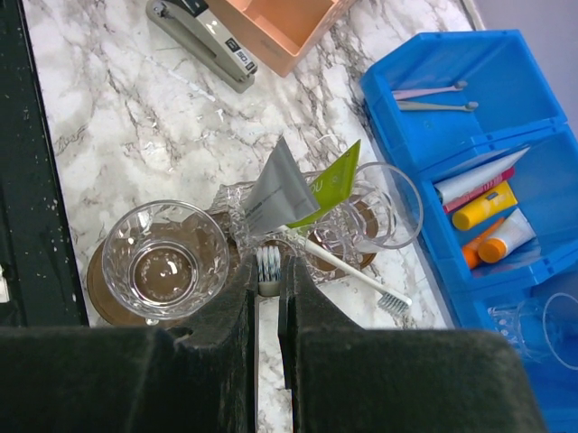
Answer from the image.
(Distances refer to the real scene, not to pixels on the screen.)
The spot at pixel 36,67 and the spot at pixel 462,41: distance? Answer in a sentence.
The 3D distance between the spot at pixel 36,67 and the spot at pixel 462,41 comes to 50.0 cm.
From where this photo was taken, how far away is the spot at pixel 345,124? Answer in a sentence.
The depth at the spot at pixel 345,124 is 48.4 cm.
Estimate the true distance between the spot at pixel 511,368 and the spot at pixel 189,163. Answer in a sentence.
The distance separating the spot at pixel 511,368 and the spot at pixel 189,163 is roughly 38.7 cm.
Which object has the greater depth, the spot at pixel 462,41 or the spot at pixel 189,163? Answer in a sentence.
Looking at the spot at pixel 462,41 and the spot at pixel 189,163, the one further back is the spot at pixel 462,41.
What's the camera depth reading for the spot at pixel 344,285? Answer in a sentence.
Measured from the camera, the spot at pixel 344,285 is 41.5 cm away.
